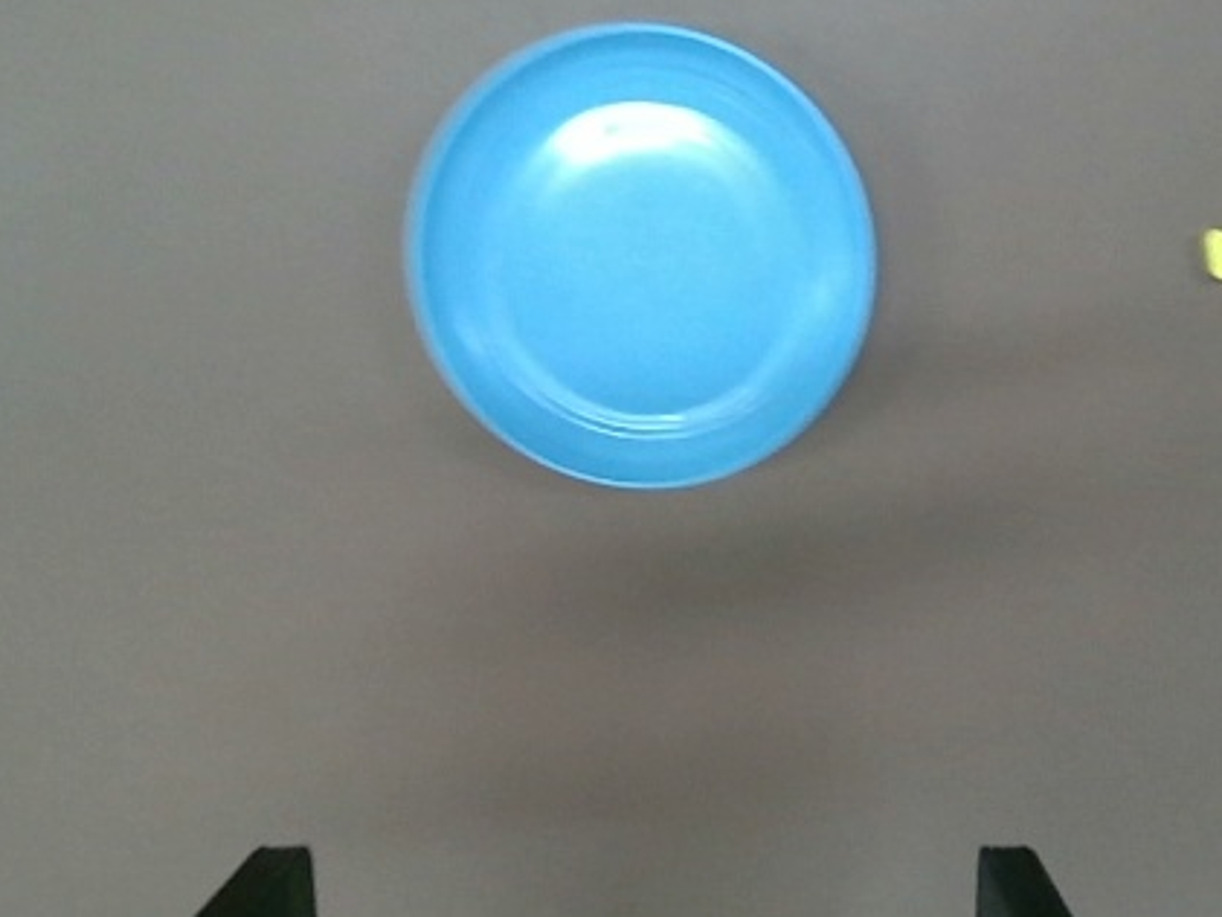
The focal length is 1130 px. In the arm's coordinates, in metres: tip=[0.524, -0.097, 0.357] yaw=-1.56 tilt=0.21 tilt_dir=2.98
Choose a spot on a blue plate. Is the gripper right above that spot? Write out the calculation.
Blue plate: pixel (642, 221)
Going straight down, the gripper lands at: (725, 349)
Error right in the image ≈ -0.035 m
Error up in the image ≈ 0.057 m
Image right, in the arm's axes = (cos(yaw), sin(yaw)) = (cos(-1.56), sin(-1.56)) = (0.011, -1.000)
Image up, in the arm's axes = (-sin(yaw), cos(yaw)) = (1.000, 0.011)
Move = error right * image right + error up * image up = -0.035 * (0.011, -1.000) + 0.057 * (1.000, 0.011) = (0.057, 0.036) m
Goal = tip + move = (0.524, -0.097) + (0.057, 0.036) = (0.581, -0.061) m
Length of the move = sqrt(0.057^2 + 0.036^2) = 0.067 m
Lined up (within 0.02 m)? 0.067 >= 0.02, so no
